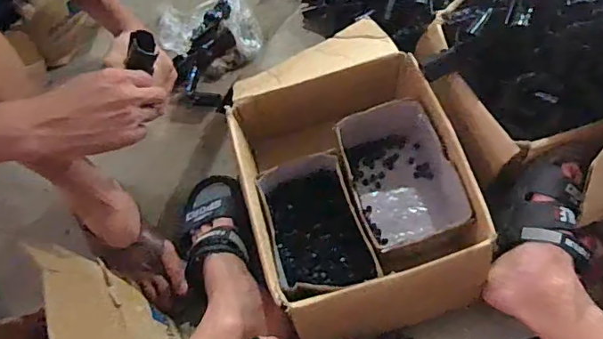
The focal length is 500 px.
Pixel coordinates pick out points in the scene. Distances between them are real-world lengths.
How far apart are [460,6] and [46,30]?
712 millimetres

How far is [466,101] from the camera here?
717mm

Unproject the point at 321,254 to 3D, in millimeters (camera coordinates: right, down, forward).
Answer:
(30, 124, 728)

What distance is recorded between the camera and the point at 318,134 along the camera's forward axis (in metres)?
0.791

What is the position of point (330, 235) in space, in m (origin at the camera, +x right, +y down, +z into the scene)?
(0.043, 0.097, 0.739)

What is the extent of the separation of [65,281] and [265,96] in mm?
357

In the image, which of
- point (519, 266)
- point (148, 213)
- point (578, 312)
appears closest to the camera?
point (578, 312)

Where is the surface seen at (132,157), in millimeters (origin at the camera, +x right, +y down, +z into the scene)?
(-291, -22, 885)

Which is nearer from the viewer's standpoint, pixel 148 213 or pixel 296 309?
pixel 296 309

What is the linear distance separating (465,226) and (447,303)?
11.3 cm

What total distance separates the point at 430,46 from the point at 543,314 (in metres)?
0.435

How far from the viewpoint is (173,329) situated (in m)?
0.692

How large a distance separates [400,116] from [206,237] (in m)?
0.365

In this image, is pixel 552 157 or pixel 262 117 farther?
pixel 262 117

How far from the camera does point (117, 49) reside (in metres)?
0.664

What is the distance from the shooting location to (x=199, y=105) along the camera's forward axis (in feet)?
2.984

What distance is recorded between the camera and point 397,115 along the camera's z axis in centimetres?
81.9

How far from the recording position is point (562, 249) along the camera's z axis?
639 millimetres

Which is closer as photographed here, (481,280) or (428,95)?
(481,280)

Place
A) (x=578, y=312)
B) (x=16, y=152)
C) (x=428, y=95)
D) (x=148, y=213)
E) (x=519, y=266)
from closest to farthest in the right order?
(x=16, y=152)
(x=578, y=312)
(x=519, y=266)
(x=428, y=95)
(x=148, y=213)

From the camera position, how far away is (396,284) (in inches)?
24.75

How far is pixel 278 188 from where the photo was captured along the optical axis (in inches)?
29.29

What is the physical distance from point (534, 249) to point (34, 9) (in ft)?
2.903
